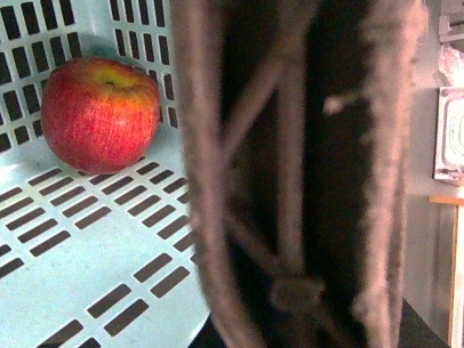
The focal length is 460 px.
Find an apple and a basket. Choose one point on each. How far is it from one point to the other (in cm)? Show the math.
Apple: pixel (98, 103), depth ≈ 28.1 cm
Basket: pixel (42, 276), depth ≈ 24.8 cm
Difference in the image plane ≈ 9.9 cm
Depth difference = 28.1 − 24.8 = 3.3 cm
Straight-line distance = √(difference in the image plane² + depth difference²) = √(9.9² + 3.3²) = 10.4 cm
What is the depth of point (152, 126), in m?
0.310
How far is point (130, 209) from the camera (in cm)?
28.9
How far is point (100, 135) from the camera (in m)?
0.282
